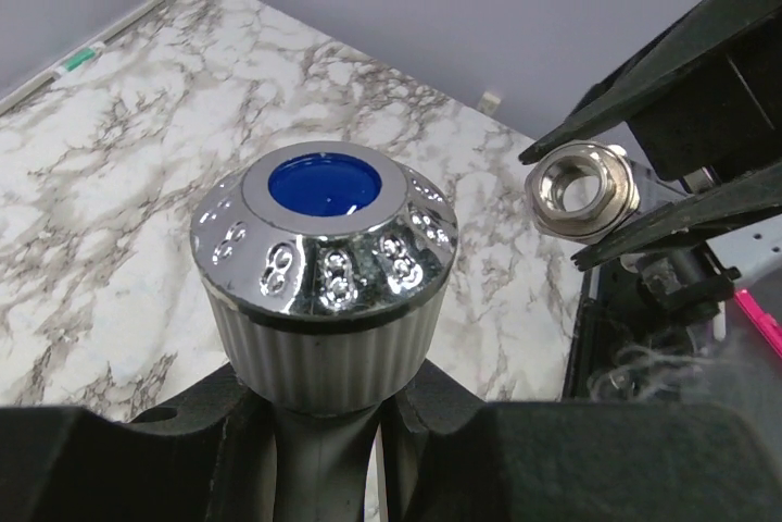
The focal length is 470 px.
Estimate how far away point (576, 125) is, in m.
0.185
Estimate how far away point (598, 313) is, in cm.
57.5
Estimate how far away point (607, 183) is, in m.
0.174
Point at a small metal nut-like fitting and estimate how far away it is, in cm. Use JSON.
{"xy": [581, 160], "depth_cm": 18.1}
